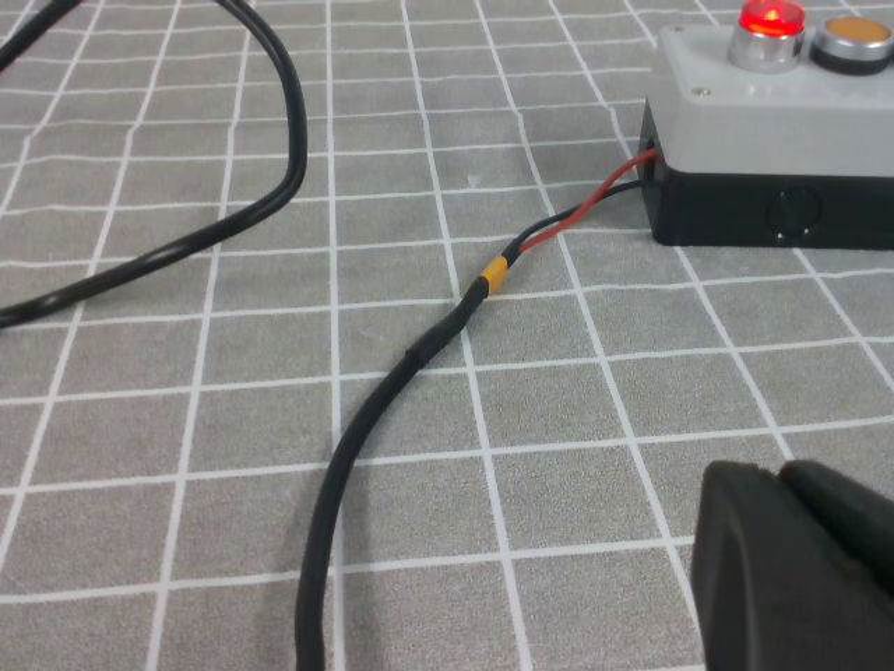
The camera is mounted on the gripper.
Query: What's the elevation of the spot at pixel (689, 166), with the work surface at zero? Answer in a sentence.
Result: Relative to the work surface, the height of the spot at pixel (689, 166) is 1.5 inches.
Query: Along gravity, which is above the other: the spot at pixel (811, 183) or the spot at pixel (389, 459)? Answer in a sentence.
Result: Of the spot at pixel (811, 183) and the spot at pixel (389, 459), the spot at pixel (811, 183) is higher.
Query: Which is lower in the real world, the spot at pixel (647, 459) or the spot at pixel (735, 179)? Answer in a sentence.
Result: Of the spot at pixel (647, 459) and the spot at pixel (735, 179), the spot at pixel (647, 459) is lower.
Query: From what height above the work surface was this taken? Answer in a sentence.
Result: The camera is 8.5 inches above the work surface.
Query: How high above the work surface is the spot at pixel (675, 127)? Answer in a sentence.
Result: The spot at pixel (675, 127) is 2.0 inches above the work surface.
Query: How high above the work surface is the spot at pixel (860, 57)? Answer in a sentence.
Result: Measured up from the work surface, the spot at pixel (860, 57) is at 2.9 inches.
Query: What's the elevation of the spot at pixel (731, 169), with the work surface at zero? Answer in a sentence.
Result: Relative to the work surface, the height of the spot at pixel (731, 169) is 1.5 inches.
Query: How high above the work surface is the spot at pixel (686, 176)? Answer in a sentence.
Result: Relative to the work surface, the height of the spot at pixel (686, 176) is 1.3 inches.
